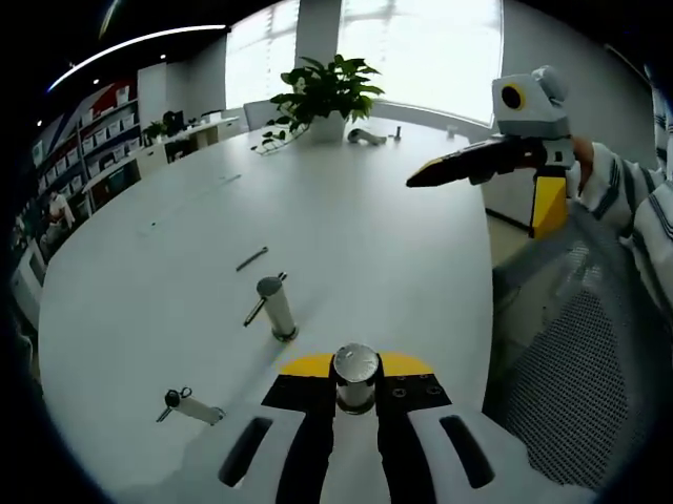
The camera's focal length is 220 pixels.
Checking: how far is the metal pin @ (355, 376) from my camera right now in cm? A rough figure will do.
9 cm.
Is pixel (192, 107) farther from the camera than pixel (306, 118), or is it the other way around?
Pixel (192, 107).
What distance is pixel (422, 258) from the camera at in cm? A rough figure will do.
28 cm.
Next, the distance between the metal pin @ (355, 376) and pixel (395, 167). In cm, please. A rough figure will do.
58 cm.
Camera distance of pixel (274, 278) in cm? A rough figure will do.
16 cm.
